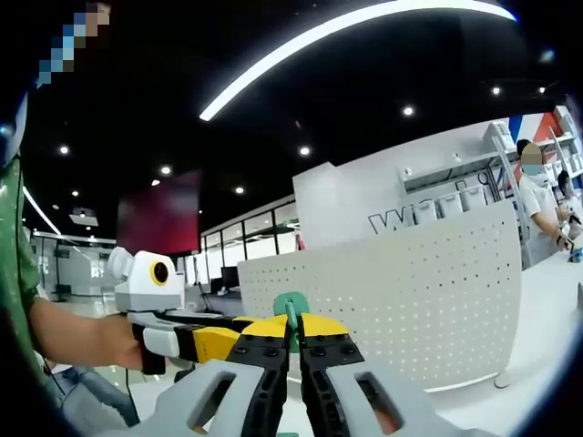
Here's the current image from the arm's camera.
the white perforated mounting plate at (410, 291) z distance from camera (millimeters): 292
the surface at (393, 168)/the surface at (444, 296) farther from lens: surface at (393, 168)
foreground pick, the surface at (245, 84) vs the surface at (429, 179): surface at (245, 84)
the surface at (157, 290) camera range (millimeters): 157
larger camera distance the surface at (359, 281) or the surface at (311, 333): surface at (359, 281)
